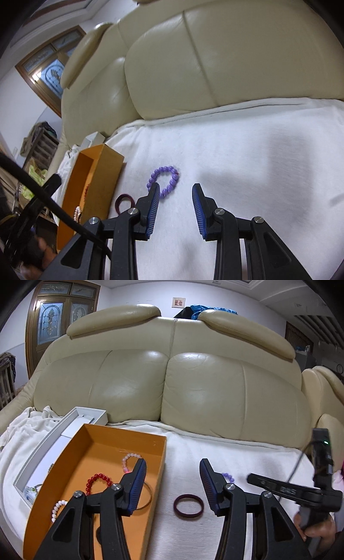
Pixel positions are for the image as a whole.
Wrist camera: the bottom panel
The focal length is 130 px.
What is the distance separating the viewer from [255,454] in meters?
0.326

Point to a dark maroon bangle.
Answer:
(189, 506)

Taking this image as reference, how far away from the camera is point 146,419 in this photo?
0.406 m

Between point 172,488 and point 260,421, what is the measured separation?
0.323 metres

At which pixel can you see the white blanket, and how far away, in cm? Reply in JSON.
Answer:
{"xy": [247, 459], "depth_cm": 30.8}

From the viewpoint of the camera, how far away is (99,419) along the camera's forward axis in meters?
0.327

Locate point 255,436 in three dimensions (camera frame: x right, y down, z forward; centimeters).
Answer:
(26.2, 2.6, 35.3)

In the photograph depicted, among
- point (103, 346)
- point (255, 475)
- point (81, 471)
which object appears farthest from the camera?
point (103, 346)

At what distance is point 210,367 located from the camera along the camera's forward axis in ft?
1.207

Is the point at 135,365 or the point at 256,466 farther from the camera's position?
the point at 135,365

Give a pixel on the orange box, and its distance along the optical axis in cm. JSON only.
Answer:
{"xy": [120, 443], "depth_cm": 27.9}

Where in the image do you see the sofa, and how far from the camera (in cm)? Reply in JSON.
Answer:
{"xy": [172, 377], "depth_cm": 39.6}

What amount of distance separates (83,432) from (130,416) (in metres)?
0.165

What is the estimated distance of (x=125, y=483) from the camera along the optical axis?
0.088 m

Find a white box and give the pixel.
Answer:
(39, 452)

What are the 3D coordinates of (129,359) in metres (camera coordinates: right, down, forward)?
(-0.149, -0.242, 0.404)

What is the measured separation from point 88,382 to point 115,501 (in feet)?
1.467

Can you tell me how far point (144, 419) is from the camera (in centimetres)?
40.4

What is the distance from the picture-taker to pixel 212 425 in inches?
14.34

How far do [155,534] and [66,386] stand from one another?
555 millimetres

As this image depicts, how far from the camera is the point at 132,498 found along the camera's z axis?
7.7 cm

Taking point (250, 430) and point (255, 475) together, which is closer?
point (255, 475)
